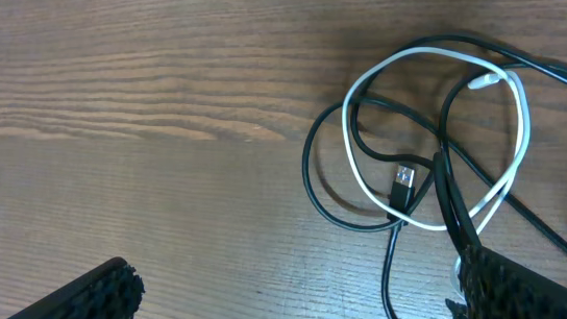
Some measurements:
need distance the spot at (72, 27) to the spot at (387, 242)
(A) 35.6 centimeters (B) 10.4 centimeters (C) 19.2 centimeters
(A) 35.6 centimeters
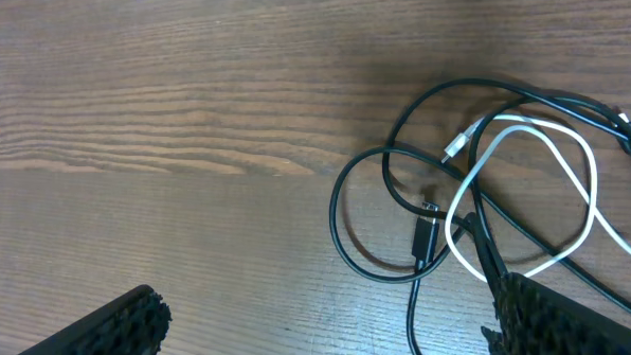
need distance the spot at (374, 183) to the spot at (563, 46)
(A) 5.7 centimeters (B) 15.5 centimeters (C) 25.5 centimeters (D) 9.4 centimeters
(B) 15.5 centimeters
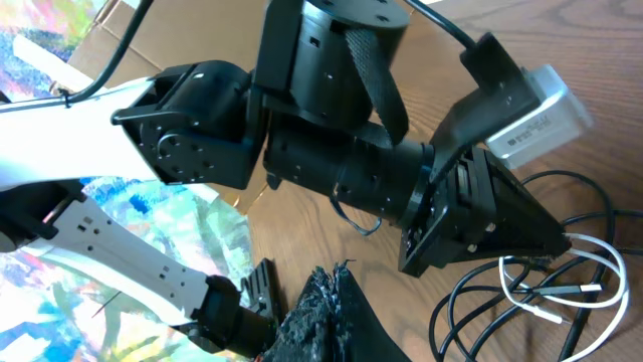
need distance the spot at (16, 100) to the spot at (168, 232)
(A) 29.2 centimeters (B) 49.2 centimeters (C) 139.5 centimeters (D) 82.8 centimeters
(B) 49.2 centimeters
